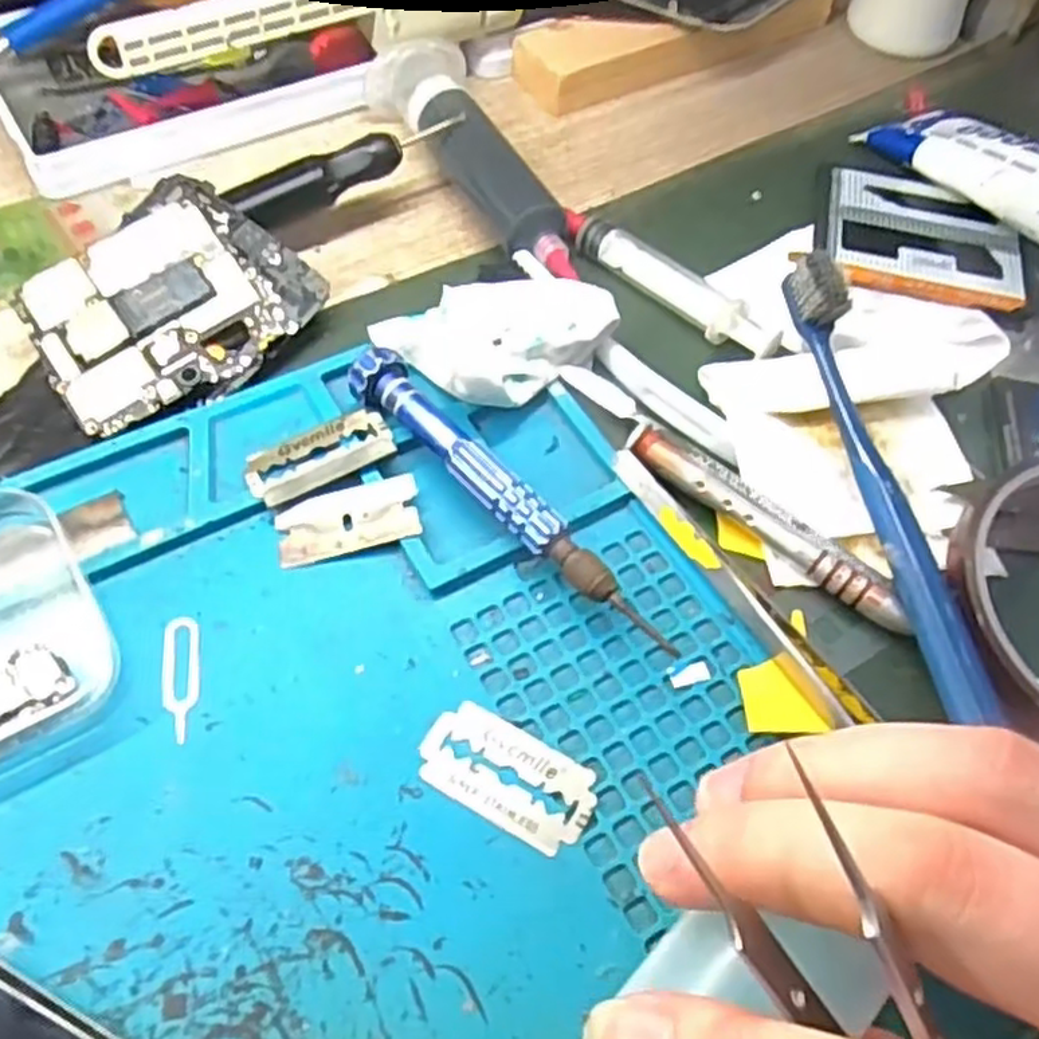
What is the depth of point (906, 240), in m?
0.318
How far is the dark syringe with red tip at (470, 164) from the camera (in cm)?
31.8
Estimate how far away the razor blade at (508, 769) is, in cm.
20.9
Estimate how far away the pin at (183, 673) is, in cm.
21.8
